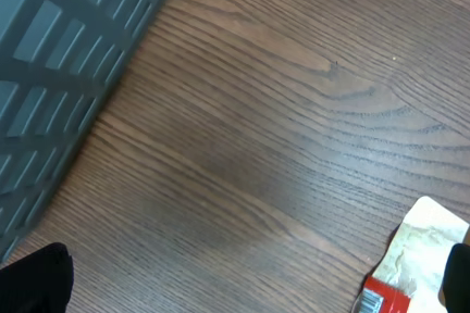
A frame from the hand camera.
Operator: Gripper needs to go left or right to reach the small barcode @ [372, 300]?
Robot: right
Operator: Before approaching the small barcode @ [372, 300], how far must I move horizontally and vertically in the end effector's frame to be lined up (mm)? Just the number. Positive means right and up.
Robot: (90, -154)
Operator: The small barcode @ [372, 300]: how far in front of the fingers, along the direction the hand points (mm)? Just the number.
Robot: 114
